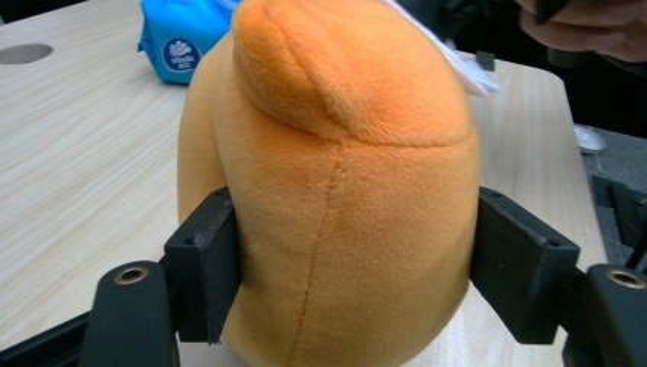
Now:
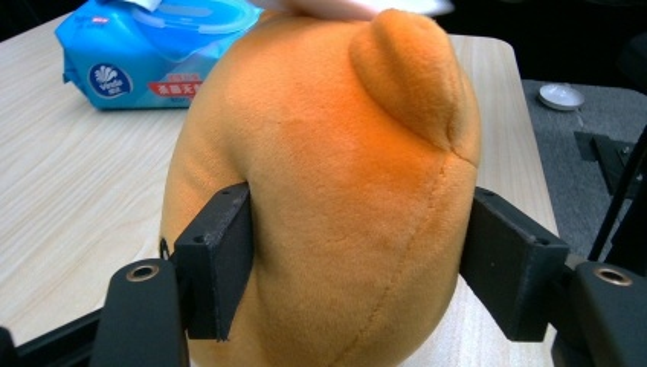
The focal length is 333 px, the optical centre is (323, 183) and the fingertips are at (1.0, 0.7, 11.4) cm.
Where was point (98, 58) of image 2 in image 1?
[176, 33]
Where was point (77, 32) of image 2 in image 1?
[161, 6]
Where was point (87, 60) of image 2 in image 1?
[165, 33]
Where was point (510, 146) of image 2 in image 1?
[560, 173]
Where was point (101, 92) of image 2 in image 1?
[171, 65]
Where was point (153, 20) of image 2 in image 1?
[230, 3]
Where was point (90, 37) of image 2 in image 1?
[173, 12]
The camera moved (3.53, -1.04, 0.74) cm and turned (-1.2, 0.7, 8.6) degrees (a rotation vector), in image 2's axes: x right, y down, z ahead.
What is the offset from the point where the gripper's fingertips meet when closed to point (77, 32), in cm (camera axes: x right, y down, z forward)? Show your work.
In image 1: (161, 6)
Lens distortion: small
With the camera's turn undone = (161, 6) rotated by (1.2, -0.7, -8.6) degrees = (129, 23)
Disparity in x = 129 - 77 = 52 px
Pixels from centre = 129 - 323 = -194 px
Depth = (focal length × move right - pixels from centre × move ahead) / disparity = (333 × 3.53 - (-194) × 0.74) / 52 = (1175.49 - (-143.56)) / 52 = 1319.05 / 52 = 25.4 cm
Right of the camera ≈ -19.1 cm
Down from the camera ≈ -11.7 cm
Offset = (right, down, depth) - fingertips = (-19.1, -11.7, 25.4) - (1.0, 0.7, 11.4) = (-20.1, -12.4, 14.0) cm
Is that point where the fingertips would close? no
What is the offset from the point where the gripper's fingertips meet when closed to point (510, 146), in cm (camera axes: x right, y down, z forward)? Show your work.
In image 1: (560, 173)
Lens distortion: small
With the camera's turn undone = (560, 173) rotated by (1.2, -0.7, -8.6) degrees = (550, 131)
Disparity in x = 550 - 510 = 40 px
Pixels from centre = 550 - 323 = 227 px
Depth = (focal length × move right - pixels from centre × move ahead) / disparity = (333 × 3.53 - 227 × 0.74) / 40 = (1175.49 - 167.98) / 40 = 1007.51 / 40 = 25.2 cm
Right of the camera ≈ 14.3 cm
Down from the camera ≈ -2.9 cm
Offset = (right, down, depth) - fingertips = (14.3, -2.9, 25.2) - (1.0, 0.7, 11.4) = (13.3, -3.6, 13.8) cm
Is that point where the fingertips would close? no
